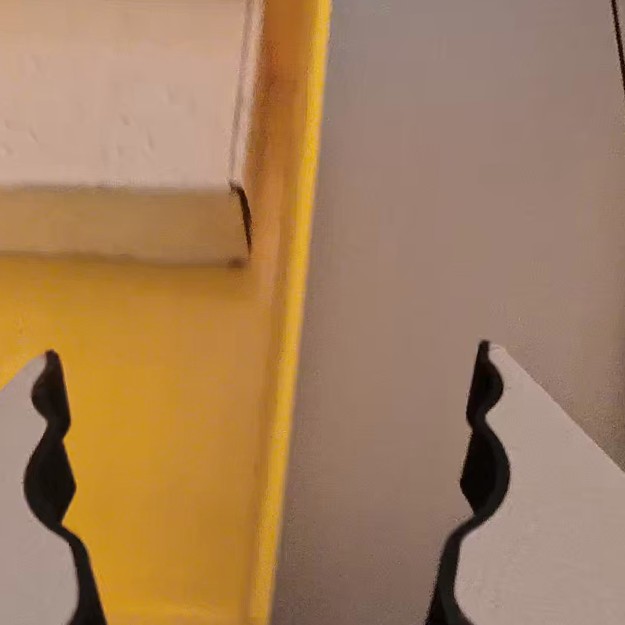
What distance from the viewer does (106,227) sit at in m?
0.268

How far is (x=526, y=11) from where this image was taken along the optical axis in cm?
36.1

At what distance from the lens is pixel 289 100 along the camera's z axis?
322 millimetres

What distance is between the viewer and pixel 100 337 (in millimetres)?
271

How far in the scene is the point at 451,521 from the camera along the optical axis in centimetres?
24.5

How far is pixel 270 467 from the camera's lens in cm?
16.1

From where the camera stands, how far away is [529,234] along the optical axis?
0.994 ft

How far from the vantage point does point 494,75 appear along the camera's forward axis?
343mm
